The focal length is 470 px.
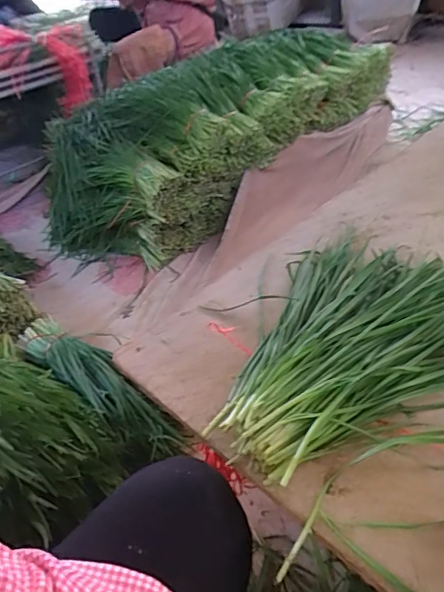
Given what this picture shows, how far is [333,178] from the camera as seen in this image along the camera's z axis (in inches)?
61.39

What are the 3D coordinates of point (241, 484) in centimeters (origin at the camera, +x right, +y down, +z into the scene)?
(3.0, 29.4, 72.8)

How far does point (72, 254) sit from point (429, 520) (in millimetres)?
1249

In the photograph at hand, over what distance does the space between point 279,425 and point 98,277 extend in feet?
3.38

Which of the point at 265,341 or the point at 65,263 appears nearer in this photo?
the point at 265,341

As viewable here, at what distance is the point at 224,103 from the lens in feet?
4.49

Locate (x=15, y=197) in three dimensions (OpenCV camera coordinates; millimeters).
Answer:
(-760, -364, 1723)

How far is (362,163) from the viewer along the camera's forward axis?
5.361 feet

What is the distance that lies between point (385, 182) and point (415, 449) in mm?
512

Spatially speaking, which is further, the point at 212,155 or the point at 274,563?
the point at 212,155

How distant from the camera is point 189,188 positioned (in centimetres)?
126.0

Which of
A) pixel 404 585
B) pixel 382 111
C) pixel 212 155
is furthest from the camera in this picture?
pixel 382 111

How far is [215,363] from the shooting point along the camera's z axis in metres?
0.55

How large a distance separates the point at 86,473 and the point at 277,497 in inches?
15.34

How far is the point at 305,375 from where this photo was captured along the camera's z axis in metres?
0.48

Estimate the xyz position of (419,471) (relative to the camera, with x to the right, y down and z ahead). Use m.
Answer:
(0.182, 0.162, 0.430)

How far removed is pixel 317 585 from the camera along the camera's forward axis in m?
0.71

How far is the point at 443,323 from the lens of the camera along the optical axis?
21.20 inches

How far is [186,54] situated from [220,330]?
175.3 centimetres

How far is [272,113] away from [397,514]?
114.6 centimetres

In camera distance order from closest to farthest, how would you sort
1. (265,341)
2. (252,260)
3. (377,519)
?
(377,519)
(265,341)
(252,260)

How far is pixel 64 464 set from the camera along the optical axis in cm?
69.6

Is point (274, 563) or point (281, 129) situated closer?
point (274, 563)
